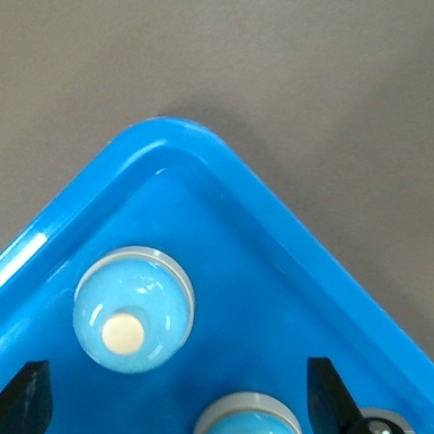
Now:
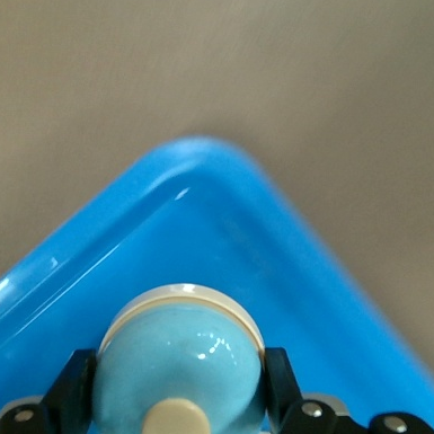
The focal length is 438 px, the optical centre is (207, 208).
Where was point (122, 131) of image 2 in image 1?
[105, 115]
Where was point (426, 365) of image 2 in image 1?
[423, 330]
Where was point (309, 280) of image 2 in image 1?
[284, 248]
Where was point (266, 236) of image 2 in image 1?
[240, 207]
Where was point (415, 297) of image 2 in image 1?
[407, 262]
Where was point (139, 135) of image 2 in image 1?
[121, 118]
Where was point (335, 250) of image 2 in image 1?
[320, 219]
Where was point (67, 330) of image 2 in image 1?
[68, 301]
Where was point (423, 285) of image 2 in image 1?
[415, 250]
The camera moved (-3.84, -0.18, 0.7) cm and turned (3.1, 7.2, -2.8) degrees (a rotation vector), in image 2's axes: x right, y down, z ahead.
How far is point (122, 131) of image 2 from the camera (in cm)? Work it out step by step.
In image 1: (105, 115)
Lens distortion: small
Without the rotation = (105, 115) rotated by (-3.1, -7.2, 2.8) degrees = (51, 130)
Shift in x = 51 − 122 = -71 px
Pixels from centre = 51 − 207 = -156 px
Depth = (focal length × move right − pixels from centre × move ahead) ÷ shift = (438 × (-3.84) − (-156) × 0.7) ÷ (-71) = (-1681.92 − (-109.2)) ÷ (-71) = -1572.72 ÷ (-71) = 22.2 cm
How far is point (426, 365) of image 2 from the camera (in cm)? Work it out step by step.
In image 1: (423, 330)
Lens distortion: small
Without the rotation = (423, 330) rotated by (-3.1, -7.2, 2.8) degrees = (355, 358)
Shift in x = 355 − 426 = -71 px
Pixels from centre = 355 − 207 = 148 px
Depth = (focal length × move right − pixels from centre × move ahead) ÷ shift = (438 × (-3.84) − 148 × 0.7) ÷ (-71) = (-1681.92 − 103.6) ÷ (-71) = -1785.52 ÷ (-71) = 25.1 cm
